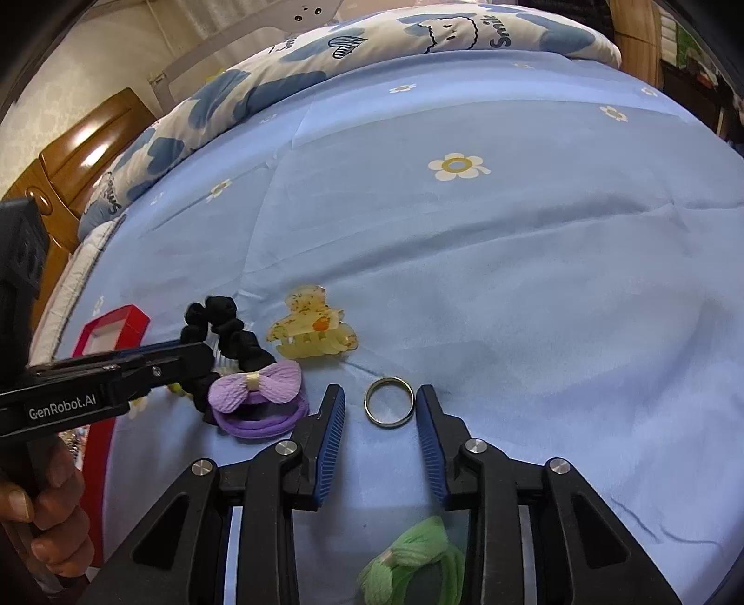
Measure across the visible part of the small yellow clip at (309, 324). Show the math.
Physical size ≈ 3.7 cm
Opposite edges: (305, 285), (313, 355)
Size in the image = √((313 − 305)² + (355 − 285)²) = 70 px
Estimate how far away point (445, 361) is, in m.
0.128
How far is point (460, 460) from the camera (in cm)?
7.5
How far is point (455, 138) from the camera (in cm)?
23.3
